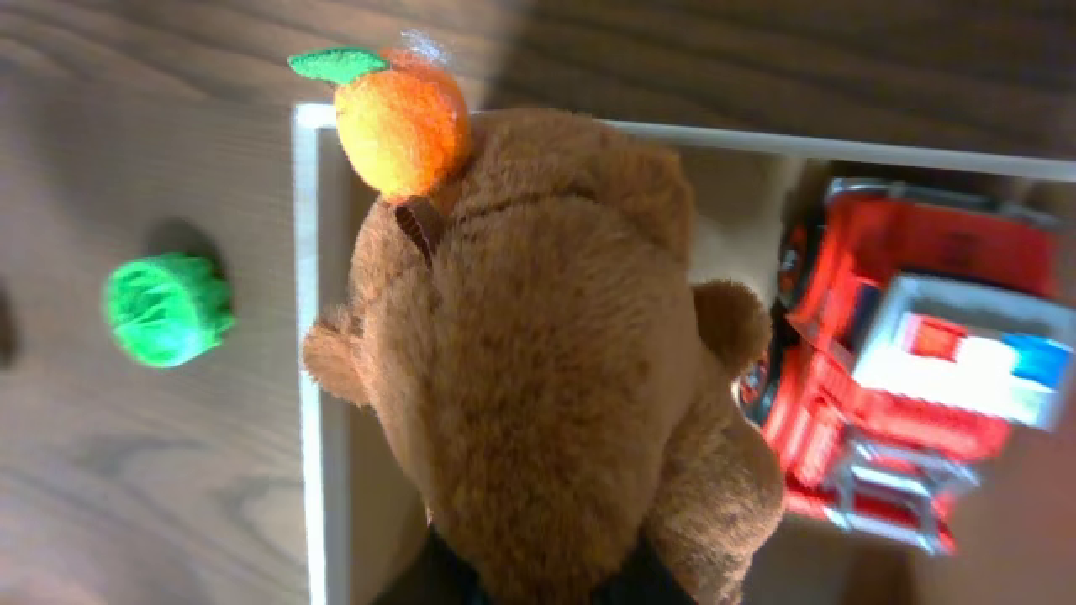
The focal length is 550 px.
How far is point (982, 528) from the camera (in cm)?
19.8
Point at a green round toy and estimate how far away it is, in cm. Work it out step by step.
Location: (170, 318)
Edges: (109, 325), (228, 295)
Size in pixels = √((228 − 109)² + (325 − 295)²) = 123 px
Actual size ≈ 5.4 cm
Distance = focal length × actual size ÷ size in pixels = 550 × 5.4 ÷ 123 = 24.1 cm
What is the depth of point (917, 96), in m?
0.169
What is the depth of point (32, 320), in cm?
30.5
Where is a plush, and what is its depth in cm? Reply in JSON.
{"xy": [540, 358], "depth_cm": 7.2}
